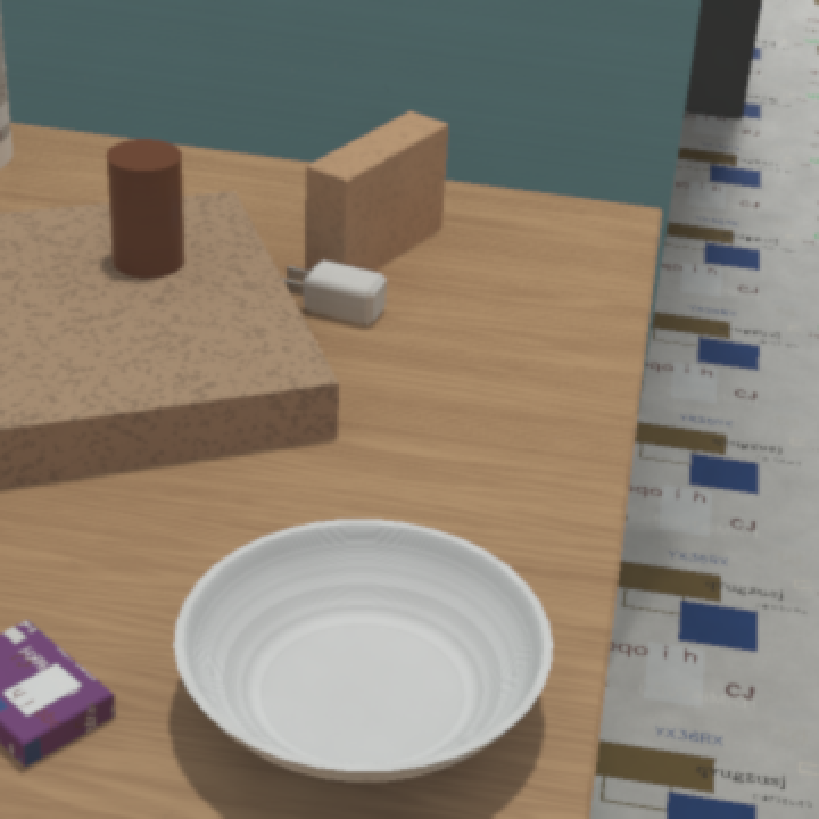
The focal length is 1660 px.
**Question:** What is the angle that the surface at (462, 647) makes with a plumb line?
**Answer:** 57°.

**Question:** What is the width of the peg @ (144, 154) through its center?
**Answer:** 3.4 cm.

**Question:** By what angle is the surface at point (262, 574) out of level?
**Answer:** 55°.

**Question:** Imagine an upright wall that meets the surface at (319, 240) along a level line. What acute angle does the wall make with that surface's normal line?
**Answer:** 90°.

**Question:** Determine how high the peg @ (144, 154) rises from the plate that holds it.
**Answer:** 5.6 cm.

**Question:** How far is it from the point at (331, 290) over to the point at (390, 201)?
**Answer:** 6.9 cm.

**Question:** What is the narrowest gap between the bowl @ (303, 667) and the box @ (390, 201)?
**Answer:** 23.2 cm.

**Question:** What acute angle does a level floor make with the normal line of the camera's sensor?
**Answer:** 34°.

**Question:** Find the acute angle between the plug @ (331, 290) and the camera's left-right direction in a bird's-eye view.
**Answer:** 21°.

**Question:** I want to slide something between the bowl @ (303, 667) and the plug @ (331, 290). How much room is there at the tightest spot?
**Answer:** 19.6 cm.

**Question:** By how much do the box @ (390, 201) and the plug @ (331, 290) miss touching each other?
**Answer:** 0.6 cm.

